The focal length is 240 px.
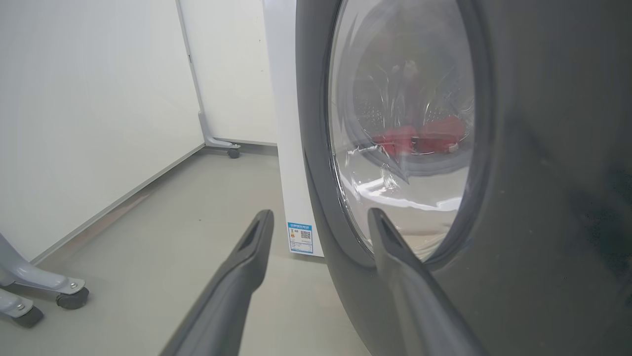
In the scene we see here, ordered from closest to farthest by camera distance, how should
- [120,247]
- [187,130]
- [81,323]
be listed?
[81,323] < [120,247] < [187,130]

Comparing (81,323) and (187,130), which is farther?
(187,130)

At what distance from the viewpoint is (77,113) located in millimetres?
653

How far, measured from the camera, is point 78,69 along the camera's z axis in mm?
643

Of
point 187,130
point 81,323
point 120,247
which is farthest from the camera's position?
point 187,130

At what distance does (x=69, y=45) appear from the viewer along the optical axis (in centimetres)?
61.4

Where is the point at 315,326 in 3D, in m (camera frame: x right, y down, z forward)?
(0.003, 0.306, 0.495)

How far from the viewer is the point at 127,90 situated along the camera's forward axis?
79.3 cm

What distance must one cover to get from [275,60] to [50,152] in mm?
672

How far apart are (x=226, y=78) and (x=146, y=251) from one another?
2.482 feet

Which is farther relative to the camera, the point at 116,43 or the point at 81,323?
the point at 116,43

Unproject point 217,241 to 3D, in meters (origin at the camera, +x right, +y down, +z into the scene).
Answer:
(-0.284, 0.188, 0.711)

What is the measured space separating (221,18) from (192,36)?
0.532ft

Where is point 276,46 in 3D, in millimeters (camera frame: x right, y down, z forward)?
(-61, -212, 384)

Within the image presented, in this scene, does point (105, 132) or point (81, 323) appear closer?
point (81, 323)

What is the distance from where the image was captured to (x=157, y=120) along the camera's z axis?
93.1 cm

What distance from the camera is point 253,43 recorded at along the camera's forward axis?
961 mm

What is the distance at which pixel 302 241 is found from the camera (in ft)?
1.973

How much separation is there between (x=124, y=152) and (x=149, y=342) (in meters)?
0.626

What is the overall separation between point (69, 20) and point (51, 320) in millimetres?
758

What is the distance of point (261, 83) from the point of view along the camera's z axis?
103.9 centimetres

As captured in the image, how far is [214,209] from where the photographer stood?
2.770 feet

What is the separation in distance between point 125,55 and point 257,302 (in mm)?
883
